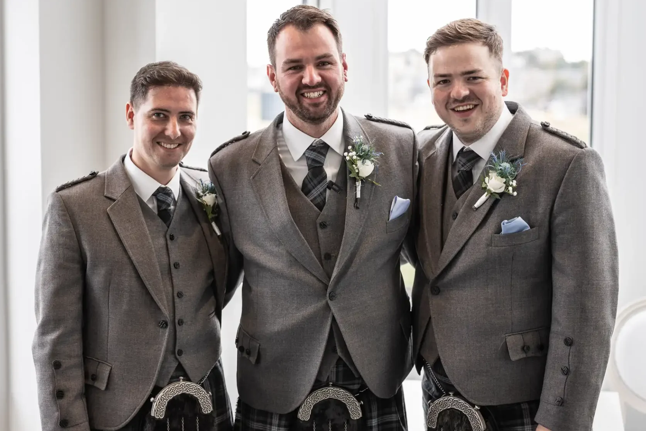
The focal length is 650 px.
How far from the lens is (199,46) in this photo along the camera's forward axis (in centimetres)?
264

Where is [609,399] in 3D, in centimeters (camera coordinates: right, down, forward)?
(129, 83, 294)

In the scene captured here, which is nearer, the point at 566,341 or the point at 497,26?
the point at 566,341

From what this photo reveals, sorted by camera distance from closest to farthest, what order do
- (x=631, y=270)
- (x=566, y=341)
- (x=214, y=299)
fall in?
(x=566, y=341)
(x=214, y=299)
(x=631, y=270)

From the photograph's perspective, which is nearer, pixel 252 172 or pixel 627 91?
pixel 252 172

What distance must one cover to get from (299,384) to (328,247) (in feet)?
1.26

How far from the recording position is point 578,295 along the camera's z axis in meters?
1.59

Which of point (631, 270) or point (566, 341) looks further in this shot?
point (631, 270)

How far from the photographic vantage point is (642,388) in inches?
112

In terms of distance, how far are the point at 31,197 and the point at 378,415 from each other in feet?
4.63

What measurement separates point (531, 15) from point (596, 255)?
93.2 inches

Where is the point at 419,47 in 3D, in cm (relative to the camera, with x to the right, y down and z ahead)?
(54, -93, 362)

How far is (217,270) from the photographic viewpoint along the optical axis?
188 centimetres

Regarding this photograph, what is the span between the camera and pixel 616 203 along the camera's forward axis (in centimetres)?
338

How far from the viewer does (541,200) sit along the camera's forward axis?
64.7 inches

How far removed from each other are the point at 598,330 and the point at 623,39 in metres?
2.30

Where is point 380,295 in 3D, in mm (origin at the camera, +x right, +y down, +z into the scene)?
(160, 222, 1812)

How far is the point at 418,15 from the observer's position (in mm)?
3601

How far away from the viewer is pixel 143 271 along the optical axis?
171 cm

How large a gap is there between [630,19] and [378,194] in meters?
2.31

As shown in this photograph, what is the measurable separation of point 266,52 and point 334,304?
6.88 ft

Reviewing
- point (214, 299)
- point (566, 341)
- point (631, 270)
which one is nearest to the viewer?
point (566, 341)

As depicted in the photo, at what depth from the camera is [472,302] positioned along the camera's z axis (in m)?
1.70
